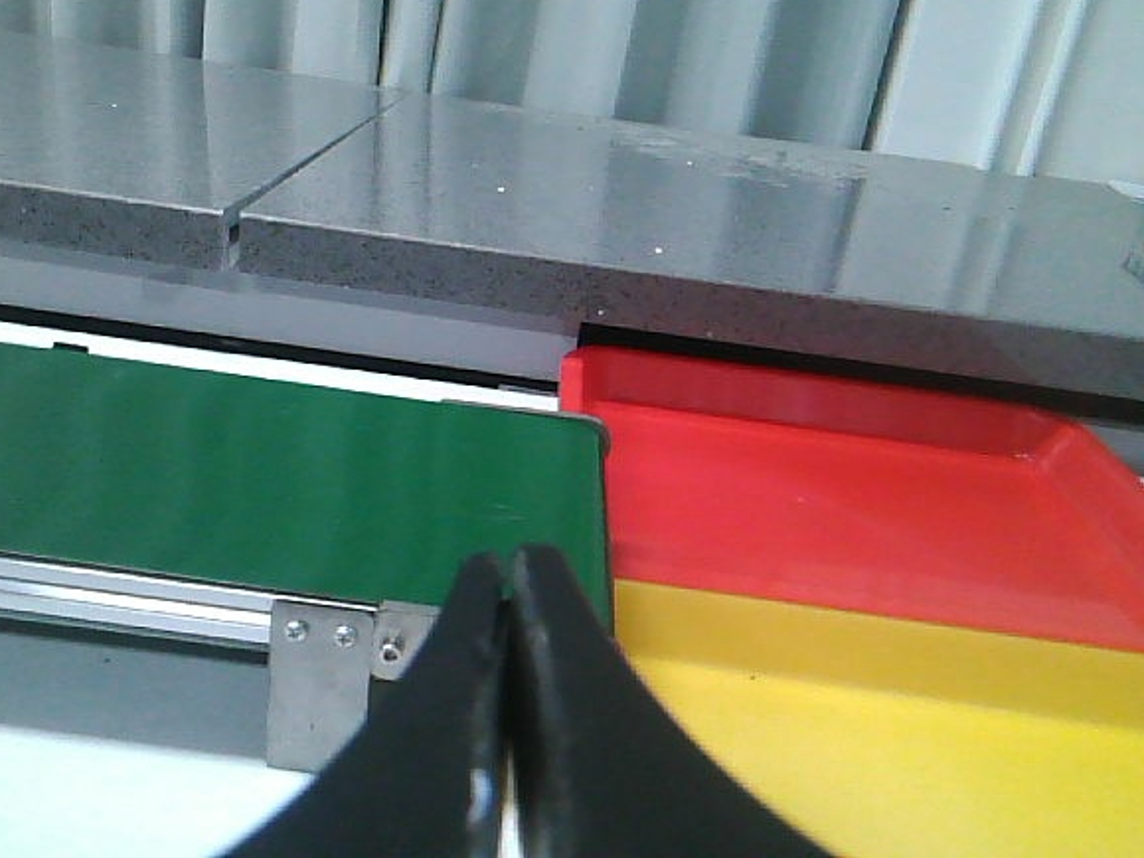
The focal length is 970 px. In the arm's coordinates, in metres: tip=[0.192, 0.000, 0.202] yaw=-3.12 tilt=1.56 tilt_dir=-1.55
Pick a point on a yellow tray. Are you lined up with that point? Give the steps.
Yellow tray: pixel (901, 738)
Where the gripper would land, going straight down: below the picture
Offset right in the picture ≈ 0.162 m
Offset up in the picture ≈ 0.204 m
Picture right, in the arm's axes = (cos(yaw), sin(yaw)) = (cos(-3.12), sin(-3.12)) = (-1.000, -0.022)
Picture up, in the arm's axes = (-sin(yaw), cos(yaw)) = (0.022, -1.000)
Move = offset right * picture right + offset up * picture up = 0.162 * (-1.000, -0.022) + 0.204 * (0.022, -1.000) = (-0.158, -0.208) m
Target = tip + move = (0.192, 0.000) + (-0.158, -0.208) = (0.034, -0.208) m
Length of the move = sqrt((-0.158)^2 + (-0.208)^2) = 0.261 m
Lined up (within 0.02 m)? 0.261 >= 0.02, so no
